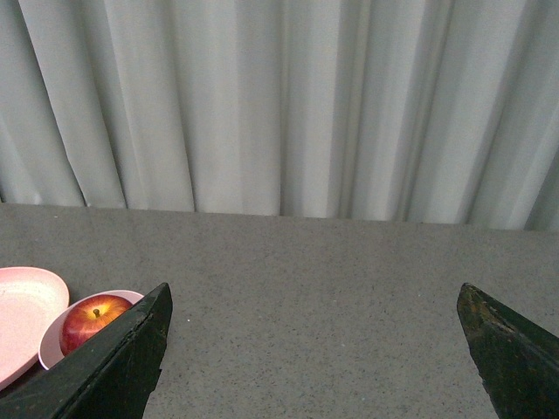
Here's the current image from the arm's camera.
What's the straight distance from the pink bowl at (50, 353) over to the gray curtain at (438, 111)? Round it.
Around 69 cm.
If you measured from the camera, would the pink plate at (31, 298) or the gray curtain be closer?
The pink plate.
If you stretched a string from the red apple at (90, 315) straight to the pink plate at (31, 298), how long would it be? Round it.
Around 19 cm.
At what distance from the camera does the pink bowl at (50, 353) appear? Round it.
Around 38 cm.
